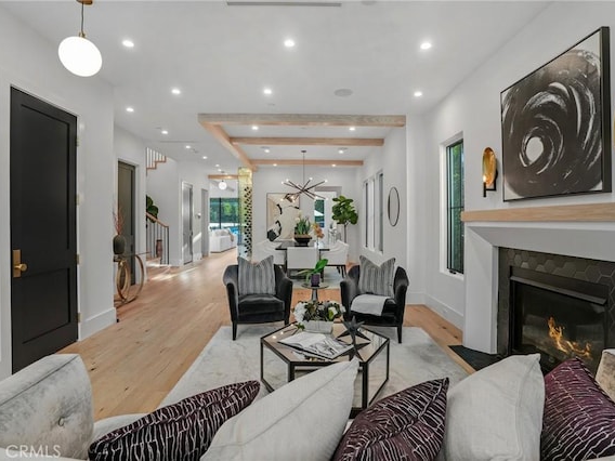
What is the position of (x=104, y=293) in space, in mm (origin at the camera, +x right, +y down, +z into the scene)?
(-2503, 782, 4475)

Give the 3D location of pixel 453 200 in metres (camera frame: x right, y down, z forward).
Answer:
(2.02, -0.41, 4.90)

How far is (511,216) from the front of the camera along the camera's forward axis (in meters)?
2.85

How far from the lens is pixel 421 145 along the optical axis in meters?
5.59

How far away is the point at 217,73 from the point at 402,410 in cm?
413

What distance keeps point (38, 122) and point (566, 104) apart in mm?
4428

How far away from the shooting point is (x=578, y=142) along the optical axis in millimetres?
2409

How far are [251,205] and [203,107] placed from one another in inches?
239

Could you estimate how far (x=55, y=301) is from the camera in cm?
363

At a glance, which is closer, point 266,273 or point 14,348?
point 14,348

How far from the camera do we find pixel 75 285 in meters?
3.92

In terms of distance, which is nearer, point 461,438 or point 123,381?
point 461,438

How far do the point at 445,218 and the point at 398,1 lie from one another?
3062 millimetres

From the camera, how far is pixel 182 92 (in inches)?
187

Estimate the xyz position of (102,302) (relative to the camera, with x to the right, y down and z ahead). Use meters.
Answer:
(-2.51, 0.88, 4.44)

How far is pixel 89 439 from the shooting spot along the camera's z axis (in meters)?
1.16

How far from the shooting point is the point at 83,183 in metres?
4.07

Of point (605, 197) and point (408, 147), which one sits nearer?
point (605, 197)

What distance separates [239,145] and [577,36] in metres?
6.63

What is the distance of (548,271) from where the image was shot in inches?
111

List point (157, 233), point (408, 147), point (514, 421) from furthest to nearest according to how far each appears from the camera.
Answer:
point (157, 233), point (408, 147), point (514, 421)

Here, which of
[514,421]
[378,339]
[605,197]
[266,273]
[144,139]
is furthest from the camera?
[144,139]

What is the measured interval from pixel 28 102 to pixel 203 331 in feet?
9.36
